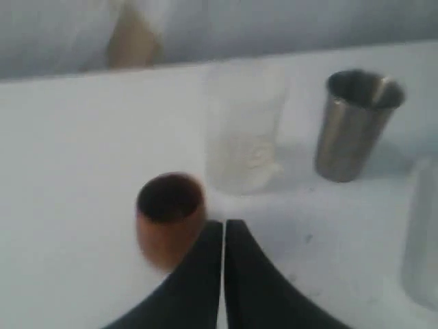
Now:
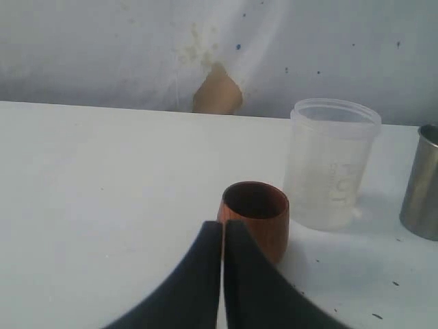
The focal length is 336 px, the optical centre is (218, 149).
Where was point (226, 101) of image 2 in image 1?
[143, 49]
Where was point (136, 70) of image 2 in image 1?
[30, 25]
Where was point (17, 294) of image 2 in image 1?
out of view
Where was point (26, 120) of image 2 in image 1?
out of view
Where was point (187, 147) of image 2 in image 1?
[105, 116]
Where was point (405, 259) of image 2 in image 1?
[317, 208]
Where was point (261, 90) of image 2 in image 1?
[178, 33]
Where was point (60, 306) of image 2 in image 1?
out of view
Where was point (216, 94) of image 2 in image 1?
[130, 43]
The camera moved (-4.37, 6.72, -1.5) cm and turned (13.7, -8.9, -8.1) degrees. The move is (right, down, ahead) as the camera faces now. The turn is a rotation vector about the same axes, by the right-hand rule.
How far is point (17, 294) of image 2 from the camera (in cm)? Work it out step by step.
Match in image 1: out of view, so can't triangulate
Depth ≈ 32.4 cm
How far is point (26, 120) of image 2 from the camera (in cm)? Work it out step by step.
Match in image 1: out of view, so can't triangulate
Depth ≈ 68.5 cm
